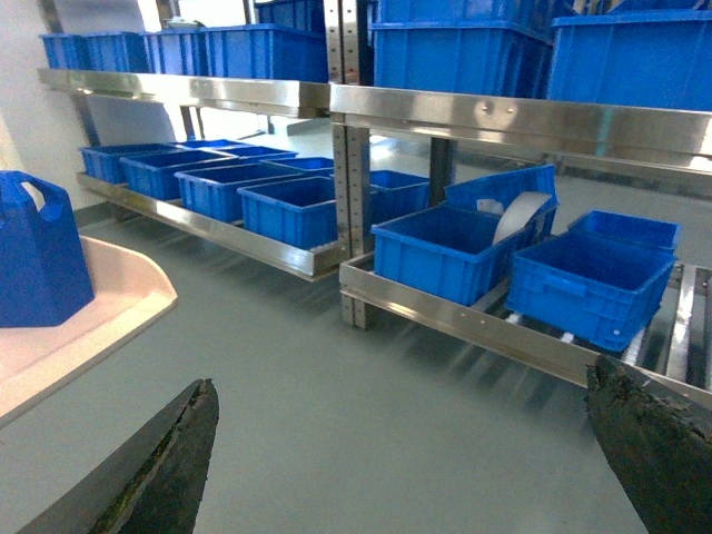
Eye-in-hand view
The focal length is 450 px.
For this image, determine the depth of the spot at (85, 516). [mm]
Around 62 mm.
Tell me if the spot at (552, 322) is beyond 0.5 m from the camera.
Yes
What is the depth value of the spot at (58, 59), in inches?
Roughly 91.1 in.
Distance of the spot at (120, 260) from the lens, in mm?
I'd say 319 mm.
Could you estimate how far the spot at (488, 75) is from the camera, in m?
0.968 m from the camera.
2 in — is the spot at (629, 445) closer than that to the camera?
No
